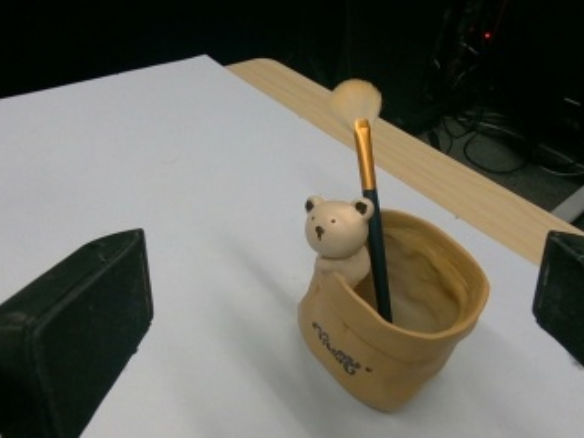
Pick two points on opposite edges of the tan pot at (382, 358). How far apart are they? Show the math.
Real size ≈ 9.1 cm
Opposite edges: (328, 370), (455, 243)
Size in the image = √((455 - 328)² + (370 - 243)²) = 180 px
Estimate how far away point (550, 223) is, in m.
0.352
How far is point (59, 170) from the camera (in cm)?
33.6
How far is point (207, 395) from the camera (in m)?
0.207
